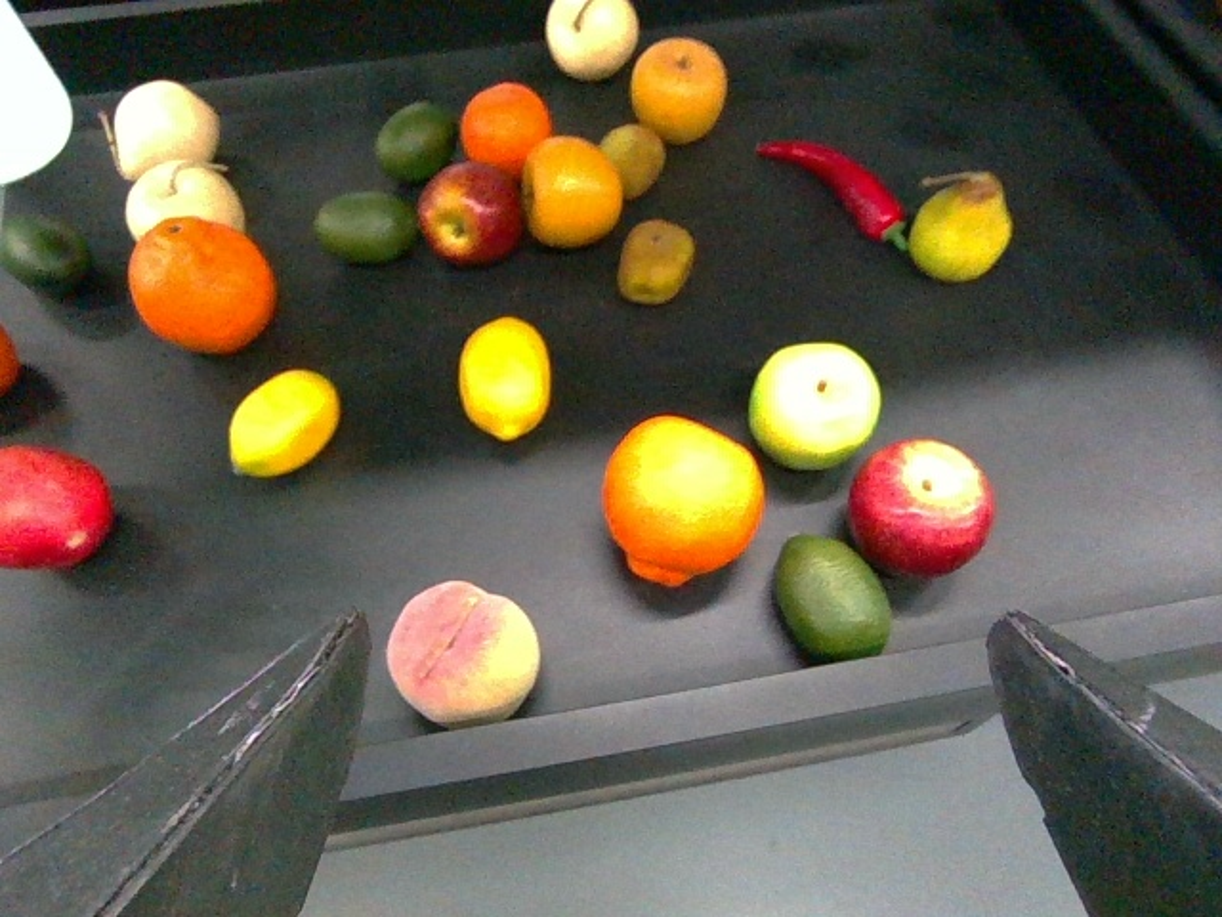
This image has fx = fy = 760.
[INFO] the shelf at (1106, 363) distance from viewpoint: 56.0 cm
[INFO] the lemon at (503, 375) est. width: 6.3 cm
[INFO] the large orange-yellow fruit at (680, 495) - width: 9.6 cm
